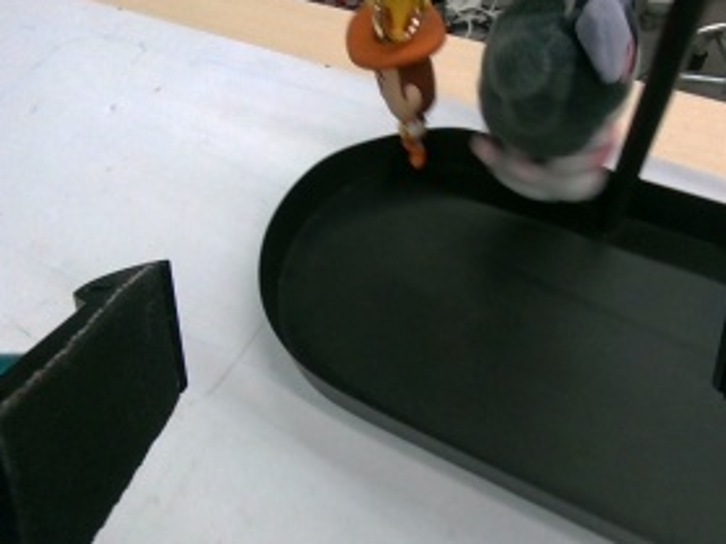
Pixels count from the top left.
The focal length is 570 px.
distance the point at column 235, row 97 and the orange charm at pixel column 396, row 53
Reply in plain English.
Going straight from the point at column 235, row 97 to the orange charm at pixel column 396, row 53 covers 8.4 in.

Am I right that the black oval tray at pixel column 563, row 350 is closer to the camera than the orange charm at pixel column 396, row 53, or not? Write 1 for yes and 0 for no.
0

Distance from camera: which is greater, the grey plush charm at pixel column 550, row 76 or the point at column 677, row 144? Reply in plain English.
Comparing the point at column 677, row 144 and the grey plush charm at pixel column 550, row 76, the more distant object is the point at column 677, row 144.

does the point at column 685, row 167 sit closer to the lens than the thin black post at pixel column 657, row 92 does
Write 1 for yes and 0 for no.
0

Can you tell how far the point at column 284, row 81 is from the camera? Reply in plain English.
The depth of the point at column 284, row 81 is 15.0 in.

